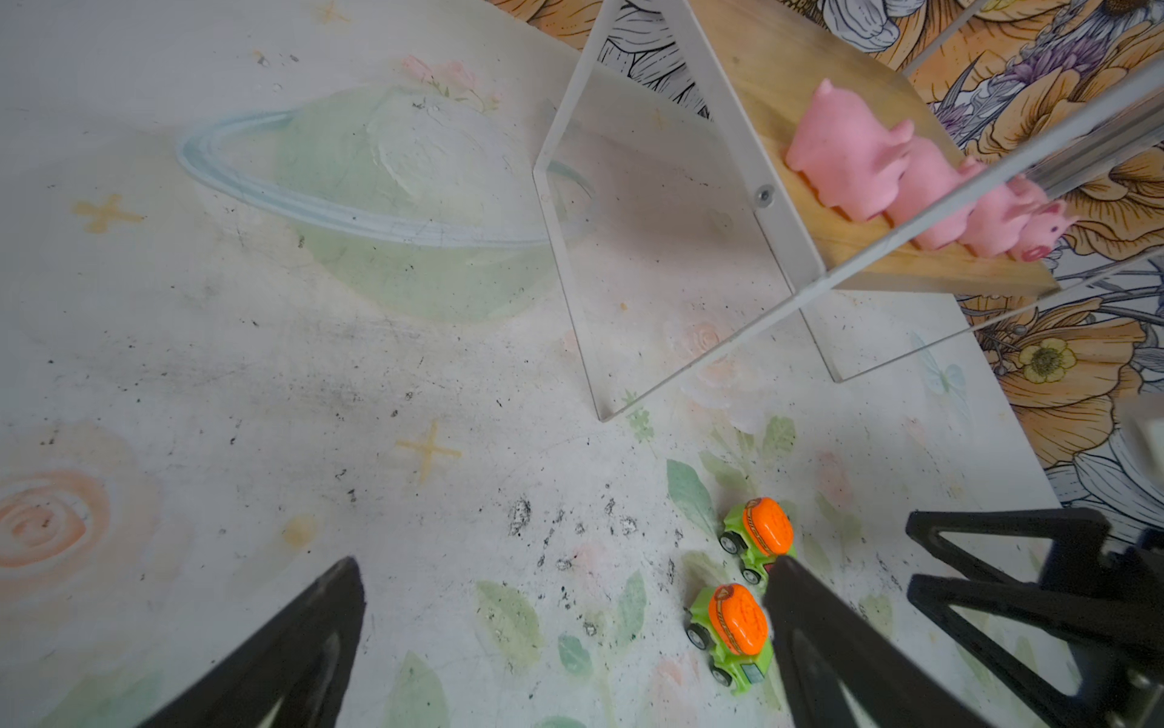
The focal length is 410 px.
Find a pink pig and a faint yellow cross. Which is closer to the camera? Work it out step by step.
Pink pig: at (850, 158), depth: about 14.6 cm
Faint yellow cross: at (426, 448), depth: about 21.7 cm
Comparison: 14.6 < 21.7
Closer: pink pig
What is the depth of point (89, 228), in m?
0.19
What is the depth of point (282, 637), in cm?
6.9
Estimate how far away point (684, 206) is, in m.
0.42
